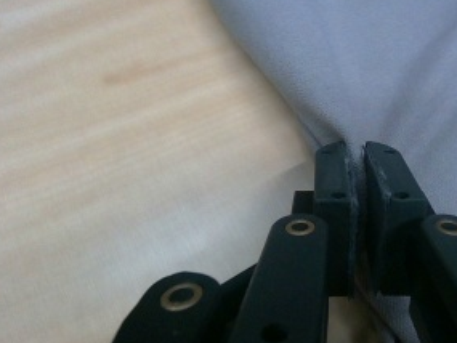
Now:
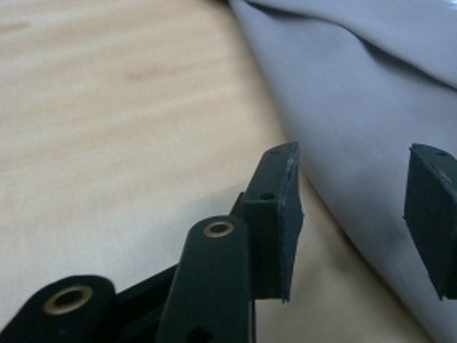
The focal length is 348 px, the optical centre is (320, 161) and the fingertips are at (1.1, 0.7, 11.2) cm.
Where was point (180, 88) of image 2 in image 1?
[165, 90]
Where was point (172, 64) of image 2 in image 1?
[156, 60]
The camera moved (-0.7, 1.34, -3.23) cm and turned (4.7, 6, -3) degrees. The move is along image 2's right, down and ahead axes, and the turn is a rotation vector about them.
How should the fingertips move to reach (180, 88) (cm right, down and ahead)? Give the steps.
In image 1: (165, 90)
Lens distortion: small
Corrected for the turn = (165, 90) rotated by (-4.7, -6, 3) degrees = (125, 107)
Parallax in x = 125 - 180 = -55 px
Pixels from centre = 125 - 320 = -195 px
Depth = (focal length · move right - pixels from centre · move ahead) / parallax = (348 · (-0.7) - (-195) · (-3.23)) / (-55) = (-243.6 - 629.85) / (-55) = -873.45 / (-55) = 15.9 cm
Right of the camera = (x - centre x) · depth / focal length = (180 - 320) · 15.9 / 348 = -6.4 cm
Down from the camera = (y - centre y) · depth / focal length = (88 - 161) · 15.9 / 348 = -3.3 cm
From the fingertips = (right, down, depth) - fingertips = (-6.4, -3.3, 15.9) - (1.1, 0.7, 11.2) = (-7.5, -4.0, 4.7) cm
Would closing now pinch that exact spot? no
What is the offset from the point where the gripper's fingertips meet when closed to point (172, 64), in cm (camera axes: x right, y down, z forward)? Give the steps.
In image 1: (156, 60)
Lens distortion: small
Corrected for the turn = (156, 60) rotated by (-4.7, -6, 3) degrees = (118, 76)
Parallax in x = 118 - 172 = -54 px
Pixels from centre = 118 - 320 = -202 px
Depth = (focal length · move right - pixels from centre · move ahead) / parallax = (348 · (-0.7) - (-202) · (-3.23)) / (-54) = (-243.6 - 652.46) / (-54) = -896.06 / (-54) = 16.6 cm
Right of the camera = (x - centre x) · depth / focal length = (172 - 320) · 16.6 / 348 = -7.1 cm
Down from the camera = (y - centre y) · depth / focal length = (64 - 161) · 16.6 / 348 = -4.6 cm
From the fingertips = (right, down, depth) - fingertips = (-7.1, -4.6, 16.6) - (1.1, 0.7, 11.2) = (-8.2, -5.3, 5.4) cm
Would closing now pinch that exact spot? no
